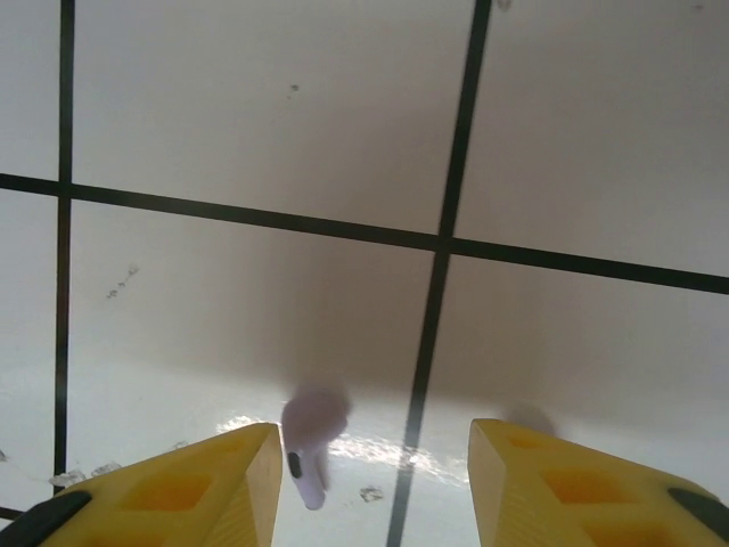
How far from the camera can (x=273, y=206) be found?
0.11 m

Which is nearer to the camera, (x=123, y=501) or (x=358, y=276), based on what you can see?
(x=123, y=501)

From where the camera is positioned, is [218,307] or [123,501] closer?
[123,501]

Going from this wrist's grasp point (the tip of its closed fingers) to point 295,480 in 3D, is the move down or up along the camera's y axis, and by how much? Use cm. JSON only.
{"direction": "down", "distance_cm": 2.0}

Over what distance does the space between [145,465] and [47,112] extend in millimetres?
97

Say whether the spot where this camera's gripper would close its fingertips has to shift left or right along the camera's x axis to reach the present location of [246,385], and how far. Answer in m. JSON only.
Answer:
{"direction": "left", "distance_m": 0.034}

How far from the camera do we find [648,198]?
10.2cm

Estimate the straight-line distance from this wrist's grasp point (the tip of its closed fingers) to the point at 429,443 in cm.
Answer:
3.0

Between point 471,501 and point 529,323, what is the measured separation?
0.167ft

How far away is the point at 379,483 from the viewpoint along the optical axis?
0.12m

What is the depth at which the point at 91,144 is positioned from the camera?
0.12 metres

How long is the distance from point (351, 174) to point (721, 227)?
86mm

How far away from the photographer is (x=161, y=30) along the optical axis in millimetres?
108

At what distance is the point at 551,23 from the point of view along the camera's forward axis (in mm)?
99

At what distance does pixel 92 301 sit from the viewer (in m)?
0.12

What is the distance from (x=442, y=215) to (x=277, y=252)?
4.2cm

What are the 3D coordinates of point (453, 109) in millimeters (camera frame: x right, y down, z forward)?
(21, -39, 104)

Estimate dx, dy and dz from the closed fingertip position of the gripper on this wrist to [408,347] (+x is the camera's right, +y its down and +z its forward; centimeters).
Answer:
(0.9, -1.7, 2.1)

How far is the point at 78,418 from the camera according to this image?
0.13 meters

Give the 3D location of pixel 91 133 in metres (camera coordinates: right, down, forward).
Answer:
(-0.070, -0.037, 0.115)

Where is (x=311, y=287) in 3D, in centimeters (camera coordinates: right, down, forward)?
(-1.3, 0.2, 11.4)

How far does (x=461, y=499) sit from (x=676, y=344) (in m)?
0.07

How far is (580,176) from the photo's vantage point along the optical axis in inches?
4.06
